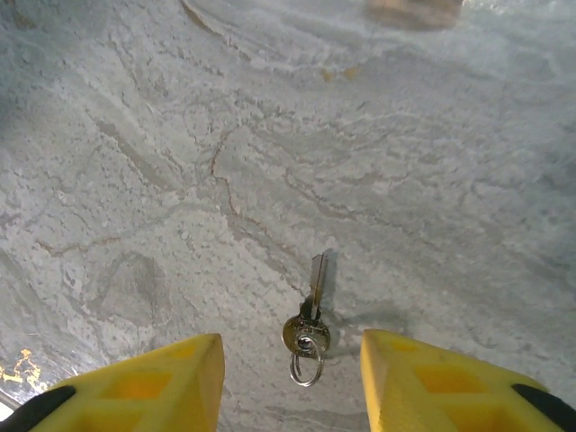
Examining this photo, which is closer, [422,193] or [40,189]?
[422,193]

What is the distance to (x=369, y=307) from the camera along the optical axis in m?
0.11

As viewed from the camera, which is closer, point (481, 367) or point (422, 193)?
point (481, 367)

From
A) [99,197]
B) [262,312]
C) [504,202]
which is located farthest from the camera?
[99,197]

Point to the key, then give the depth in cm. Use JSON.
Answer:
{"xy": [310, 310], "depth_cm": 11.6}

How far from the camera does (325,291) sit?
0.12 metres

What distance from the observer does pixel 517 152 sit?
0.10m

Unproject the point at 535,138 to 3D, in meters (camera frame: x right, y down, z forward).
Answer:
(0.069, -0.022, 0.097)

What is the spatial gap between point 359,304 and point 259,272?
0.117 ft

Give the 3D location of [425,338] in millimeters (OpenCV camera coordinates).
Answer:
(41, 37, 106)

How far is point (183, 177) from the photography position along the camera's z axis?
0.435ft

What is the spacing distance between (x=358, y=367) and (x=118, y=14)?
163mm

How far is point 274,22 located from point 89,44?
0.273 ft

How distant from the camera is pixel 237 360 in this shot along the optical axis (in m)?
0.13

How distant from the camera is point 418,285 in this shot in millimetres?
107

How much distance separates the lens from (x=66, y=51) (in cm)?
15.1

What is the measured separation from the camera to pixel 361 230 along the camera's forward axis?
4.42 inches

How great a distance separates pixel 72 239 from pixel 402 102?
0.14 metres
